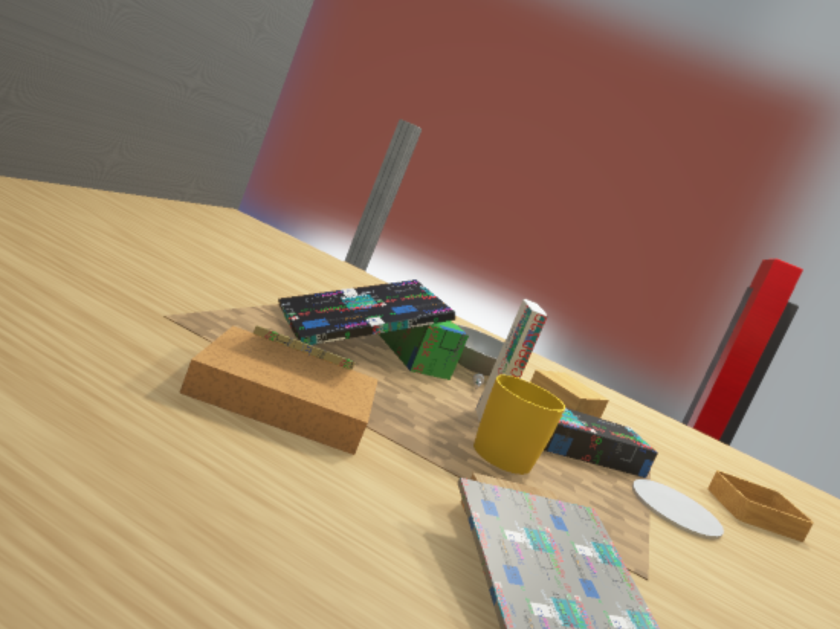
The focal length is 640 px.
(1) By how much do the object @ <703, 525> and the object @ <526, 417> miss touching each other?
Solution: 12 cm
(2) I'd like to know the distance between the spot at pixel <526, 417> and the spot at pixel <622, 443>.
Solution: 18 cm
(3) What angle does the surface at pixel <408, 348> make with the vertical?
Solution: 0°
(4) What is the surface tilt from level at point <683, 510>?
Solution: 0°
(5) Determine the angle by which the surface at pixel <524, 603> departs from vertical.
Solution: 81°
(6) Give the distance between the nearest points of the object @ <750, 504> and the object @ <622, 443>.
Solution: 10 cm
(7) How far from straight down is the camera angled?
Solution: 78°
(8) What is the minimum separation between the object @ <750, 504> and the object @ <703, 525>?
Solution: 5 cm
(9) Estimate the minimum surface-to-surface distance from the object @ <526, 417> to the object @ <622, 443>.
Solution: 4 cm
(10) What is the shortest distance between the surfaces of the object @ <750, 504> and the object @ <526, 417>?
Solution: 27 cm
